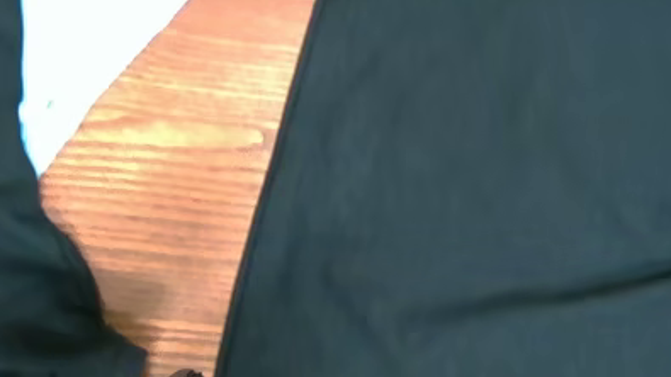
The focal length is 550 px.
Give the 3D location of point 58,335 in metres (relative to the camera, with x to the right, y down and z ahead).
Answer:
(-0.146, 0.078, 0.297)

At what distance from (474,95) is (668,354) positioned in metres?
0.214

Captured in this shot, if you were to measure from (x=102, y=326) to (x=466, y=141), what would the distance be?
0.242m

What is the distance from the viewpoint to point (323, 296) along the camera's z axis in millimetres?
343

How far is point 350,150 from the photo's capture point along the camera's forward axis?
13.89 inches

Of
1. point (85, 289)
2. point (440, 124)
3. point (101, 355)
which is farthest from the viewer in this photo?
point (440, 124)

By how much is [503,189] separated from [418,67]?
9.7 centimetres

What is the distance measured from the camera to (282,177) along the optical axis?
34.9 cm

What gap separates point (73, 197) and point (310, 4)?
18.9 cm

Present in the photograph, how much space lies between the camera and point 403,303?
34.5 cm

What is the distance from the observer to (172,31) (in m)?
0.354

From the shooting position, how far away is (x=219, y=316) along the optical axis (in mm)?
340

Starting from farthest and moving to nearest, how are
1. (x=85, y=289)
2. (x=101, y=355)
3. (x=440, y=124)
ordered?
1. (x=440, y=124)
2. (x=85, y=289)
3. (x=101, y=355)

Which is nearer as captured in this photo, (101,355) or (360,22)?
(101,355)

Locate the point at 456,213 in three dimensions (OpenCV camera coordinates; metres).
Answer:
(0.078, 0.016, 0.352)

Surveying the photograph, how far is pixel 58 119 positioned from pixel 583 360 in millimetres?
360

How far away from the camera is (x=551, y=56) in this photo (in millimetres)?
365

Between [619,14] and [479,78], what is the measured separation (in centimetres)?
11.2

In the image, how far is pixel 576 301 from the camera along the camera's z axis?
1.144 ft

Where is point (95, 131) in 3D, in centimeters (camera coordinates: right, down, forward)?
(-14.5, -3.4, 34.6)

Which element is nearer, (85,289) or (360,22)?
(85,289)

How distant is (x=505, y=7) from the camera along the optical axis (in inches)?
14.45

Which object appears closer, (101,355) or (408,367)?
(101,355)
